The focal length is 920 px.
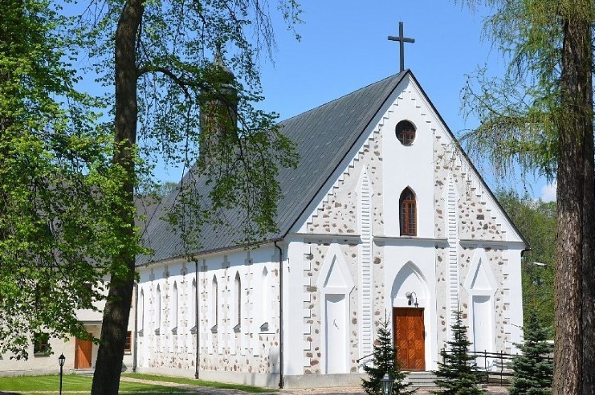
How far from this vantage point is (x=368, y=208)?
99.4ft

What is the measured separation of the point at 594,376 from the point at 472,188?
19.1m

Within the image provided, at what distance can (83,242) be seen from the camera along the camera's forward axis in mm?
14733

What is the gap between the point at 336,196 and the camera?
2988cm

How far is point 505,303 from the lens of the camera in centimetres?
3220

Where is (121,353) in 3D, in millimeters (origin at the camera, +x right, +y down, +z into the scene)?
(-3174, 2819, 16626)

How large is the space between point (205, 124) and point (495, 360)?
53.1 ft

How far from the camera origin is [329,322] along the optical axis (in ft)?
96.1

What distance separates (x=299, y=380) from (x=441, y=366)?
6563 mm

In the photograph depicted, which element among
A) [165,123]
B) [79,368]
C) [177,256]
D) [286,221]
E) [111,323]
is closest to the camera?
[111,323]

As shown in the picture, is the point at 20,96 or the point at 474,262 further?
the point at 474,262

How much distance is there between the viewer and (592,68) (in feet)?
44.7

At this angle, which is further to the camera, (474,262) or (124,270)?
(474,262)

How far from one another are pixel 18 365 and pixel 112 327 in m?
27.7

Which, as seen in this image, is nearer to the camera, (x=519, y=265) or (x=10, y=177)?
(x=10, y=177)

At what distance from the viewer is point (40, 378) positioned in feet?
130

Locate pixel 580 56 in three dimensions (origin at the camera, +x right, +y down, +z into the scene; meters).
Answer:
(4.14, -2.06, 13.45)

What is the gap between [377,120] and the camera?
30783 mm

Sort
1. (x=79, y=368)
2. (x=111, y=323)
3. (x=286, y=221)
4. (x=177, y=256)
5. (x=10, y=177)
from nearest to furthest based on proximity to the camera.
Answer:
(x=10, y=177), (x=111, y=323), (x=286, y=221), (x=177, y=256), (x=79, y=368)

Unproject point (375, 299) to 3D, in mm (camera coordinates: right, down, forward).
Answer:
(2542, 3315, 30065)

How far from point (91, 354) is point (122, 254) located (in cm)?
3139

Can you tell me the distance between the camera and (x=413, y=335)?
30.7 metres

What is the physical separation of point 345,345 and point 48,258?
16.0 meters
